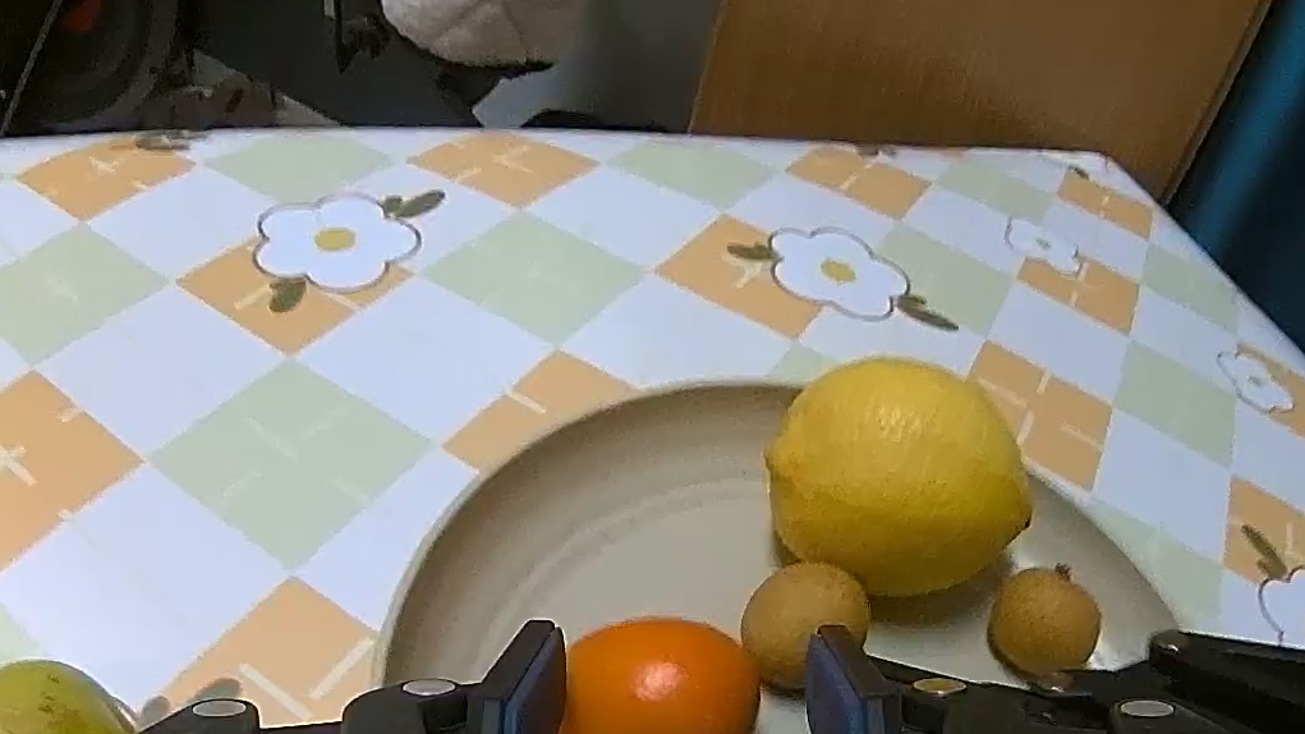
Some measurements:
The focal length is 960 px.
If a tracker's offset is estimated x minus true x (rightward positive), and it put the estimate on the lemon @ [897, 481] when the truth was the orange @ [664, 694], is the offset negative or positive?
Positive
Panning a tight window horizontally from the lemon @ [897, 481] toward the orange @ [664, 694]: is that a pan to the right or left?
Left
